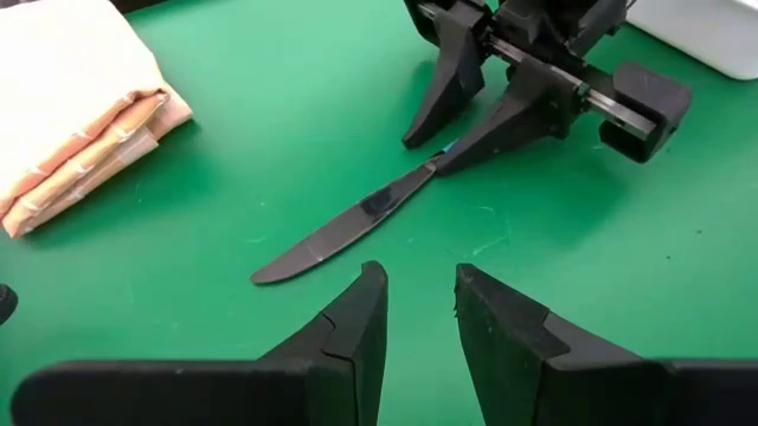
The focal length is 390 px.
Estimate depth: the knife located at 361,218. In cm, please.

21.9

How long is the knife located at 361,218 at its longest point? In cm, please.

11.9

